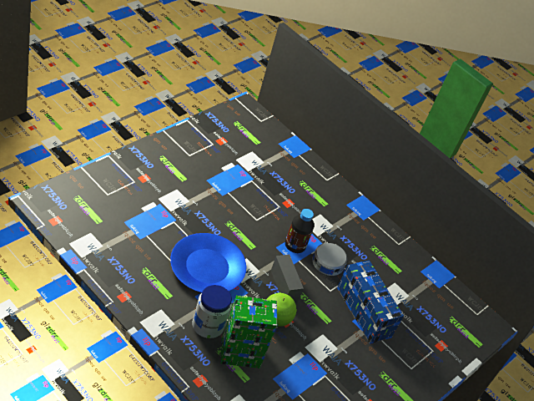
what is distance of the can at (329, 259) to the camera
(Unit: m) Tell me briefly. The depth of the can at (329, 259) is 2.24 m.
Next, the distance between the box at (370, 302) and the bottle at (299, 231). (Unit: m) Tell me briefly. Between the box at (370, 302) and the bottle at (299, 231), the distance is 0.26 m.
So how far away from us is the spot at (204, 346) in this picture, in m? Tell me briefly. Measured from the camera, the spot at (204, 346) is 2.02 m away.
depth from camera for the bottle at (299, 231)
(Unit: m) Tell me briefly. The range from the camera to the bottle at (299, 231) is 2.22 m.
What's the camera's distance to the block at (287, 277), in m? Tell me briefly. From the lens, the block at (287, 277) is about 2.14 m away.
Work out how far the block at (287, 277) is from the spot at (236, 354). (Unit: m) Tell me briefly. The straight-line distance between the block at (287, 277) and the spot at (236, 354) is 0.25 m.
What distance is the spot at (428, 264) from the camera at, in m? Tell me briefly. The distance from the camera to the spot at (428, 264) is 2.35 m.
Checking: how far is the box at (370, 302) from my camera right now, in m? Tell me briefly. The distance between the lens and the box at (370, 302) is 2.10 m.
